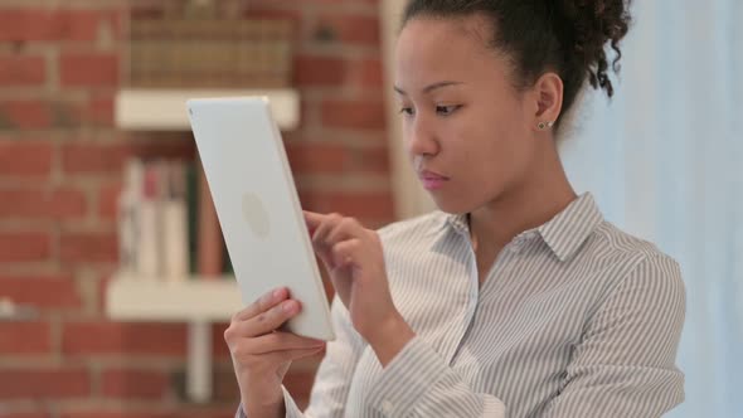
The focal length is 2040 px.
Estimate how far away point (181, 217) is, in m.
3.995
